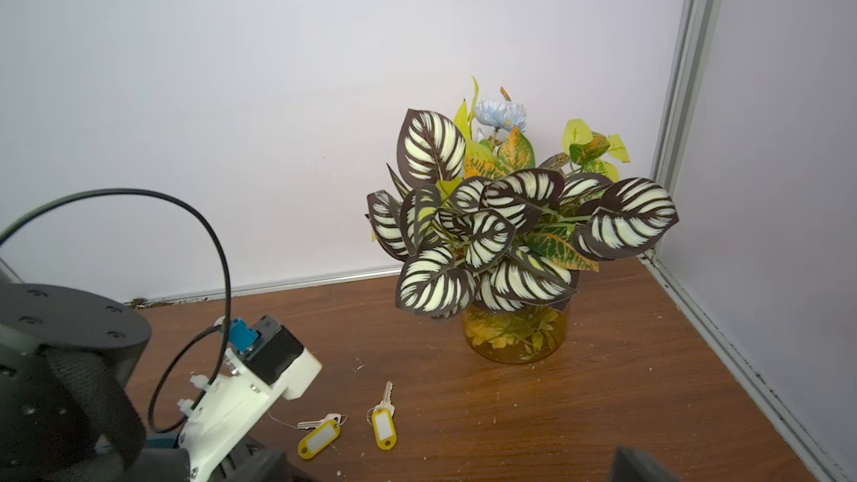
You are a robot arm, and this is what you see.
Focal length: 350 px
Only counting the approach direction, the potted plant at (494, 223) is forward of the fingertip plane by 6.8 inches.
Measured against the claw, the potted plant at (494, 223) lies right.
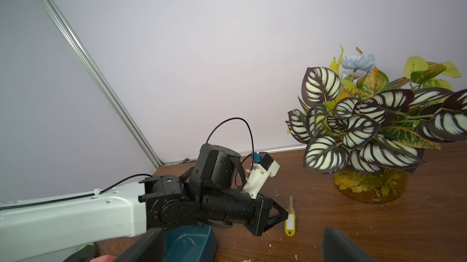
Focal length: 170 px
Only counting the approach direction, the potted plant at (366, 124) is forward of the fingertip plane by 5.5 inches.
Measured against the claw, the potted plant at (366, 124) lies right.
